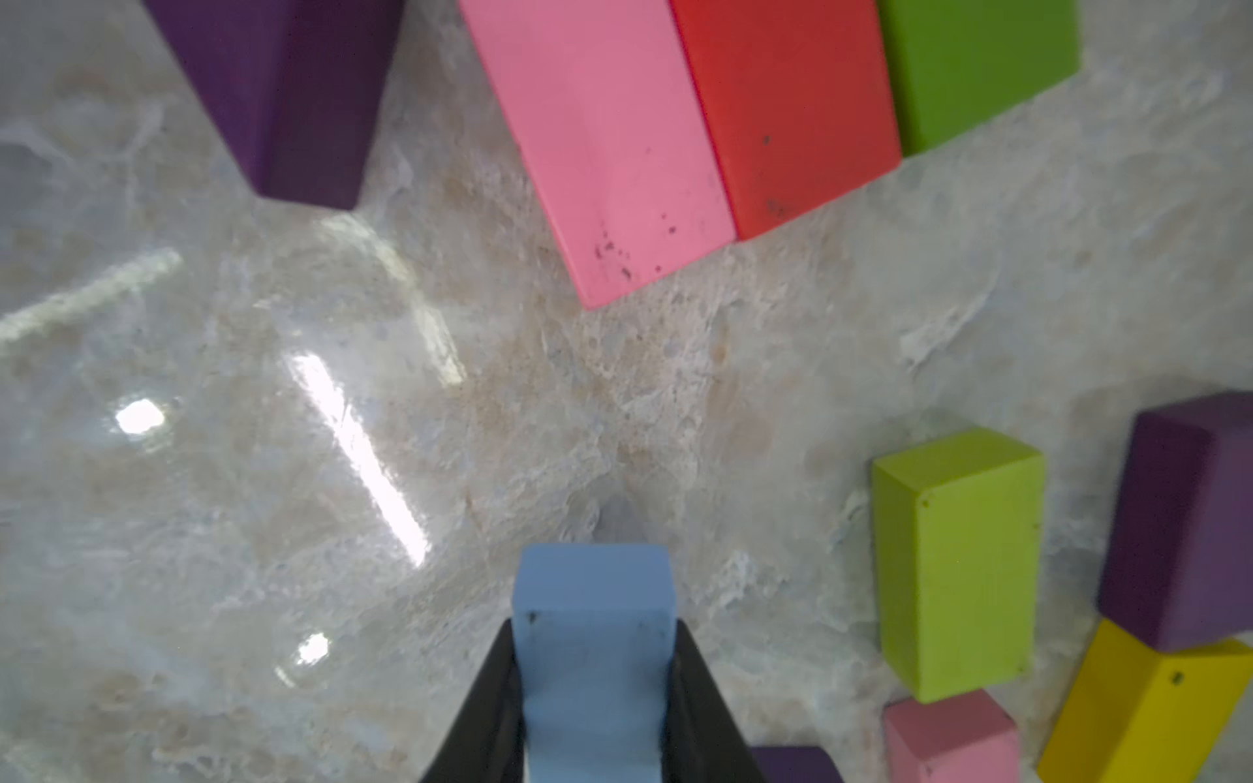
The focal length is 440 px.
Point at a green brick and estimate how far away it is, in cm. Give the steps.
Position in the image: (975, 67)
Endpoints: (890, 79), (1079, 47)
Size in pixels = sqrt((1079 - 890)^2 + (79 - 47)^2) = 192 px
Physical size ≈ 3.2 cm
Depth = focal length * physical size / size in pixels = 440 * 3.2 / 192 = 7.3 cm
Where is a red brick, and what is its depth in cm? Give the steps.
Position in the image: (788, 109)
Endpoints: (705, 120), (887, 68)
Size in pixels = sqrt((887 - 705)^2 + (120 - 68)^2) = 189 px
Physical size ≈ 3.1 cm
Depth = focal length * physical size / size in pixels = 440 * 3.1 / 189 = 7.2 cm
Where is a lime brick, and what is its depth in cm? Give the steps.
Position in the image: (955, 562)
Endpoints: (956, 434), (964, 692)
Size in pixels = sqrt((964 - 956)^2 + (692 - 434)^2) = 258 px
Physical size ≈ 6.4 cm
Depth = focal length * physical size / size in pixels = 440 * 6.4 / 258 = 10.9 cm
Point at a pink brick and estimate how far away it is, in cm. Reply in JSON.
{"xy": [611, 137], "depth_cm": 7.1}
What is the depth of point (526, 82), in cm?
6.8
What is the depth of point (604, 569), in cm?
7.6
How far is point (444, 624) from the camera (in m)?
0.112
